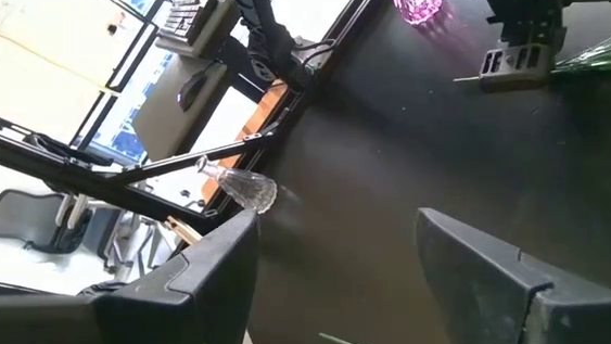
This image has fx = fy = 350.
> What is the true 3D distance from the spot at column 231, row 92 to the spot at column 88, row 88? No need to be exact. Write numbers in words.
Two hundred forty-one centimetres.
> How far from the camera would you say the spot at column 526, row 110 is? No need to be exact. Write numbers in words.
Thirty-eight centimetres.
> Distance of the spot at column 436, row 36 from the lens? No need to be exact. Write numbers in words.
Fifty-three centimetres.
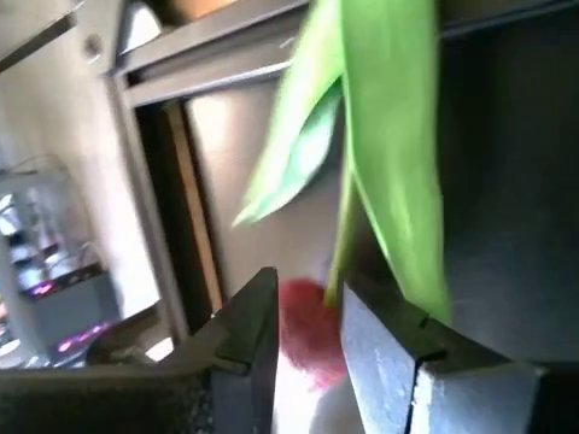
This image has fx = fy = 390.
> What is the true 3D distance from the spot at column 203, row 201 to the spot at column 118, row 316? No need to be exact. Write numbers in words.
Two hundred eighty-four centimetres.
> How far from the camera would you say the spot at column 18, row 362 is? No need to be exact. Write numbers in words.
Two hundred fifty centimetres.
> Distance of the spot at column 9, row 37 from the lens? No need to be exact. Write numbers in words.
Two hundred forty-eight centimetres.
